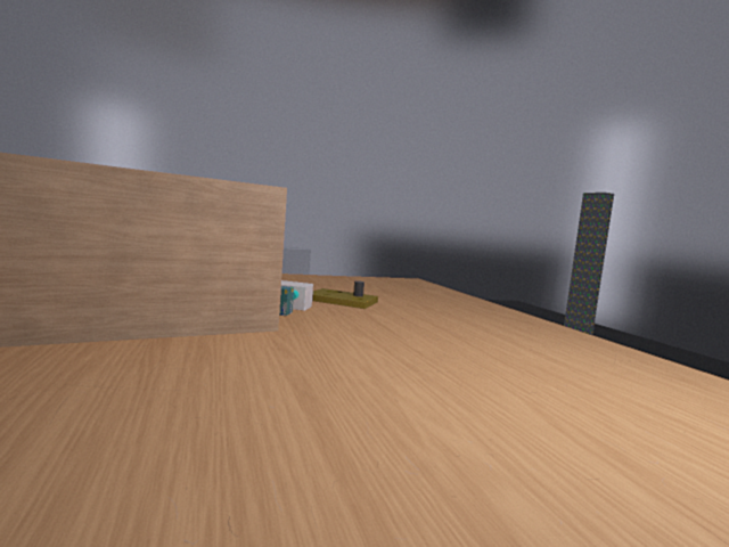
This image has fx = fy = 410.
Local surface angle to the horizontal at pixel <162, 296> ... 90°
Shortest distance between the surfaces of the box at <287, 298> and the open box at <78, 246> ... 1.2 in
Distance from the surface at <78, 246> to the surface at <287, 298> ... 13.4 in
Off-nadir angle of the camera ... 83°
